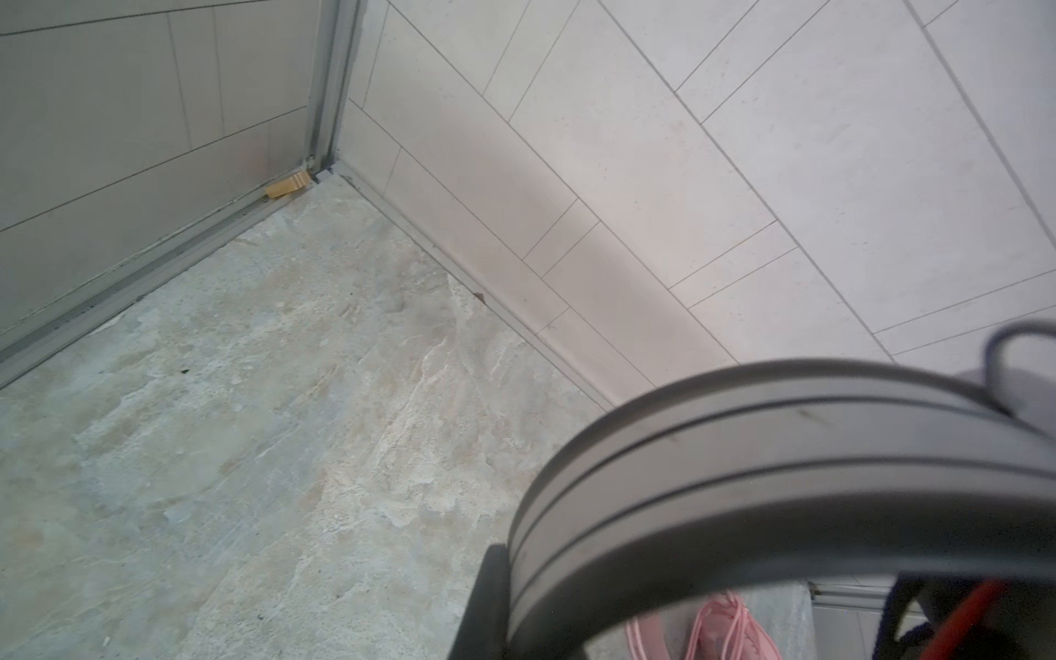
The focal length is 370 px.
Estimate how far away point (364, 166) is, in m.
0.534
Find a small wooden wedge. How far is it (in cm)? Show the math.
Pixel: (289, 186)
Opposite edges: (266, 196), (309, 174)
Size in the image = √((309 - 266)² + (196 - 174)²) = 48 px
Actual size ≈ 5.9 cm
Distance = focal length · actual size / size in the image = 370 · 5.9 / 48 = 45.5 cm
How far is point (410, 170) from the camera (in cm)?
50.8
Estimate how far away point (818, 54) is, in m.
0.291
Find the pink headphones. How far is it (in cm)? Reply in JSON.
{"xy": [726, 628], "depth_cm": 48.0}
